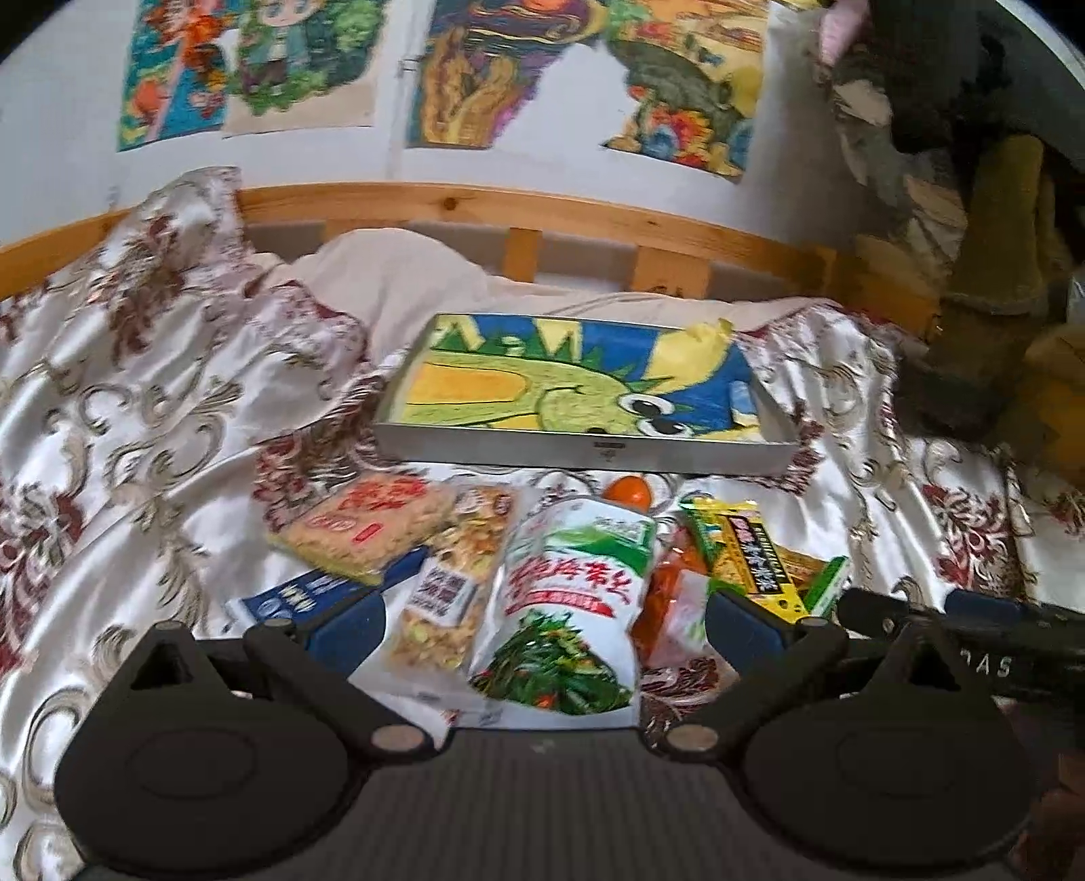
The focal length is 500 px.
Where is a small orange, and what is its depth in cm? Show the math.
Location: (627, 487)
Opposite edges: (611, 484), (651, 497)
Span in pixels = sqrt((651 - 611)**2 + (497 - 484)**2) = 42 px
Physical span ~ 3.1 cm
Depth = focal length * physical span / span in pixels = 500 * 3.1 / 42 = 36.9 cm
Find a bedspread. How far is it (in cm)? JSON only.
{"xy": [190, 387], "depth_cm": 36.9}
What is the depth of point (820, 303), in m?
0.61
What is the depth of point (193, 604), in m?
0.21
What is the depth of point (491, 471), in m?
0.40
